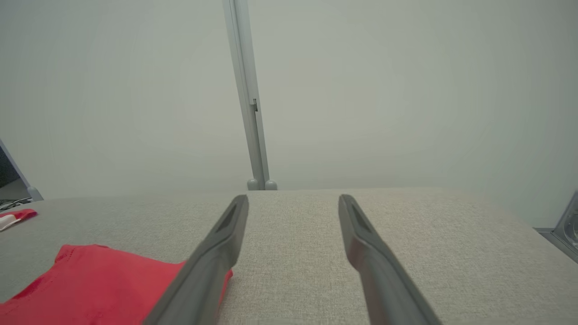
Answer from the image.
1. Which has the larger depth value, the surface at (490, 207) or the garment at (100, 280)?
Of the two, the surface at (490, 207) and the garment at (100, 280), the farther is the surface at (490, 207).
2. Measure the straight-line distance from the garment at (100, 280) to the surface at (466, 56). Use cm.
Measured in 3D, the distance from the garment at (100, 280) to the surface at (466, 56) is 80.0 cm.
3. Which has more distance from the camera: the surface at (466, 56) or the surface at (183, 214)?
Comparing how far the surface at (183, 214) and the surface at (466, 56) are from the camera, the farther is the surface at (466, 56).
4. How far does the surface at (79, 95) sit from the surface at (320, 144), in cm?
A straight line from the surface at (320, 144) to the surface at (79, 95) would be 79.4 cm long.
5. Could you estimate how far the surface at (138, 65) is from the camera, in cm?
The camera sees the surface at (138, 65) at a depth of 63.8 cm.
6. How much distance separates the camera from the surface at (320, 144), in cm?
The scene depth at the surface at (320, 144) is 67.6 cm.
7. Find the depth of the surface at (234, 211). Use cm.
Judging by eye, the surface at (234, 211) is 9.4 cm from the camera.
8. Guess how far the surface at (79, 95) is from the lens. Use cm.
The photo places the surface at (79, 95) at a depth of 69.7 cm.
